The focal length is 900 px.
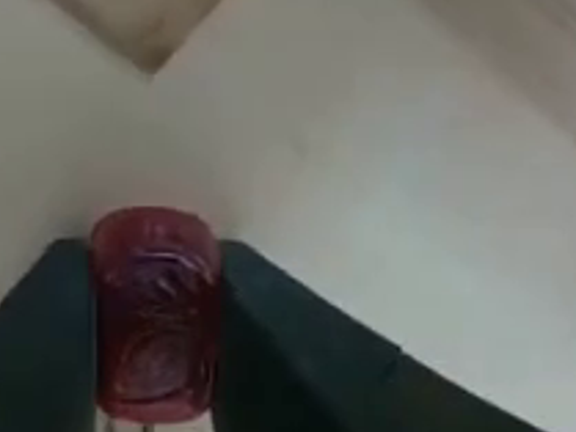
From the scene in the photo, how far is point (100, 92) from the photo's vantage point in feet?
0.327

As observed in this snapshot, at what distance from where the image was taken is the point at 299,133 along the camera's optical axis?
0.108 m

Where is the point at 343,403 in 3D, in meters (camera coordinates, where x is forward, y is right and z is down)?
(0.071, 0.004, 0.014)

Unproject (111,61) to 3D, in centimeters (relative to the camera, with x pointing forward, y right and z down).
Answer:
(9.9, -2.0, -1.7)

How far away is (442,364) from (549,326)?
0.047ft

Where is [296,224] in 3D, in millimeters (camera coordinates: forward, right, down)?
(113, 0, 1)

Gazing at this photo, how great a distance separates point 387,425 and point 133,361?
42 mm

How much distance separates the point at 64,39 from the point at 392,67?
0.123ft

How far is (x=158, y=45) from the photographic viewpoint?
3.89 inches

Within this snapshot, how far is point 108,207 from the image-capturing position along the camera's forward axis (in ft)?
0.350

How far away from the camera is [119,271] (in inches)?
3.86

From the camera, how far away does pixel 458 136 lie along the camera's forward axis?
11.2 centimetres

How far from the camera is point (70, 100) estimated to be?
100 mm

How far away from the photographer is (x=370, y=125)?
0.109 m

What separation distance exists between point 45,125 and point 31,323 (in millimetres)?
30

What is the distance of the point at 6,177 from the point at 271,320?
38 millimetres

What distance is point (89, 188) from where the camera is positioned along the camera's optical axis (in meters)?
0.105

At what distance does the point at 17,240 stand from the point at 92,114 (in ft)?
0.062
